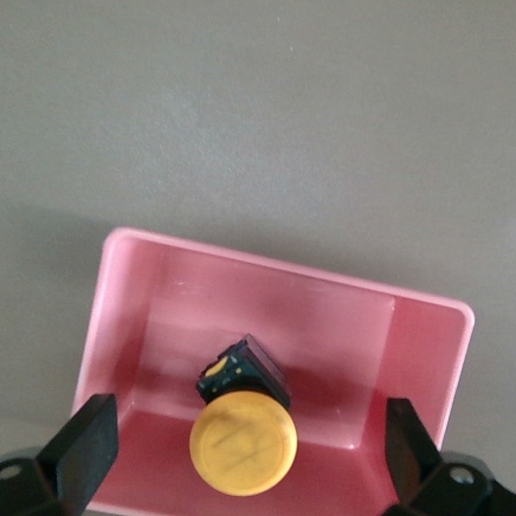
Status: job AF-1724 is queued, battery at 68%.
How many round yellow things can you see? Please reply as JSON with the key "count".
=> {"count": 1}
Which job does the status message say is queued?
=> Job AF-1724.
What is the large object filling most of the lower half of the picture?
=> It is a pink rectangular bin with rounded corners.
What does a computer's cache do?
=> A cache keeps recently or often used data close at hand so that it can be fetched more quickly.
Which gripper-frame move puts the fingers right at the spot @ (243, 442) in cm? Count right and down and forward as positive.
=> (-0.5, 1.2, -0.1)
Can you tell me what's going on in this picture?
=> Two black gripper fingers reach over a pink bin on a grey surface, with a round yellow object and a small dark patterned box inside it.
